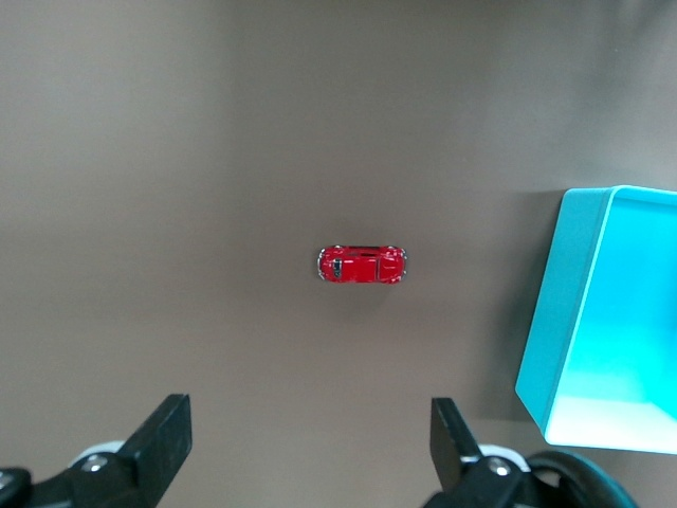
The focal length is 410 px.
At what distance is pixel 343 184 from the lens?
51.2 cm

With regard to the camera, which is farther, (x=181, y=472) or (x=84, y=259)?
(x=181, y=472)

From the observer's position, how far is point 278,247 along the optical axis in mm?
524

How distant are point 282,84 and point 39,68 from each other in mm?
274

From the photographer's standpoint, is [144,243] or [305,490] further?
[305,490]

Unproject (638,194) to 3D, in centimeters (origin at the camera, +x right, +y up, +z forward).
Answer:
(34.6, 7.2, 47.1)

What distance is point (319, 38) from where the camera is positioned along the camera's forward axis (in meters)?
0.472

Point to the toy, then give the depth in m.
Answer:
(362, 265), 0.504 m

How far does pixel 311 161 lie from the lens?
502 millimetres

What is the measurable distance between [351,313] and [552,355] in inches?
10.12

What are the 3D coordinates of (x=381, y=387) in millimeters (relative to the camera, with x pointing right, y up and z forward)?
(57, -187, 579)

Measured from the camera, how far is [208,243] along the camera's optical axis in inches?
20.34

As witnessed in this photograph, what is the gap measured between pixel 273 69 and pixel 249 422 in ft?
1.536

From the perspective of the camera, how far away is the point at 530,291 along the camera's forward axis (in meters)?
0.561

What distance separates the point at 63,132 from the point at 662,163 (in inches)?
29.55

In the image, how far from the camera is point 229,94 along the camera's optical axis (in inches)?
18.85

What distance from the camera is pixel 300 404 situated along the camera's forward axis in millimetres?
576

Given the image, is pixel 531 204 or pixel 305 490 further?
pixel 305 490

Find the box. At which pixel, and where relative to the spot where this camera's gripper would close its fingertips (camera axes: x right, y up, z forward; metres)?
[571, 296], offset (0.283, 0.011, 0.315)
